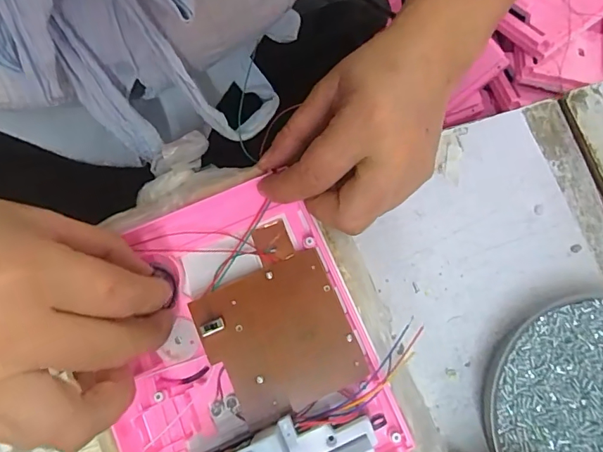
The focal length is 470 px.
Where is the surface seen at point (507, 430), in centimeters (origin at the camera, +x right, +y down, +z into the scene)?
(11.6, 11.4, 25.9)

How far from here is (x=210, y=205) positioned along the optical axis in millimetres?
266

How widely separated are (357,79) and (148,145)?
0.143 metres

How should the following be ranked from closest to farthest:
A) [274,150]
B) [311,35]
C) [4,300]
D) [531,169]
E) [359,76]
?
[4,300] → [359,76] → [274,150] → [531,169] → [311,35]

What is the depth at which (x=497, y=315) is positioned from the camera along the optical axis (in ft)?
0.938

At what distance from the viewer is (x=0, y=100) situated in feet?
0.782

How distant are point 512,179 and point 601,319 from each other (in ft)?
0.327

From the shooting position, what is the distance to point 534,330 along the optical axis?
0.887 feet

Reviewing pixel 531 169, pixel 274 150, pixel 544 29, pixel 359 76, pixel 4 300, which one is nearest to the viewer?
pixel 4 300

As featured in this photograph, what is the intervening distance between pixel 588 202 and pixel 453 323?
0.124m

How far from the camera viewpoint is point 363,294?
25.4 cm

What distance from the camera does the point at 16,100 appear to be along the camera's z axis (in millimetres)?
240

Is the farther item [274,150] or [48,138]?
[48,138]

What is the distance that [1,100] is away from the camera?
238 millimetres

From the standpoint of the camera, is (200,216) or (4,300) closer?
(4,300)

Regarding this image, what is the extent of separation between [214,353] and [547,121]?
0.861ft

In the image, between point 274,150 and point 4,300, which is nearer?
point 4,300

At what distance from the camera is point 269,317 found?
24.9 cm

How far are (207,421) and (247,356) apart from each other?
3.9 cm

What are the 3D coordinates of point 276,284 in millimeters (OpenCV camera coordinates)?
(-13, 31, 253)

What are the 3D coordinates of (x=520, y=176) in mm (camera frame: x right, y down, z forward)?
(147, -33, 306)

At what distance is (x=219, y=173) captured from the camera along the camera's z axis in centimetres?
27.6

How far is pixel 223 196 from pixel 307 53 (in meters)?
0.203
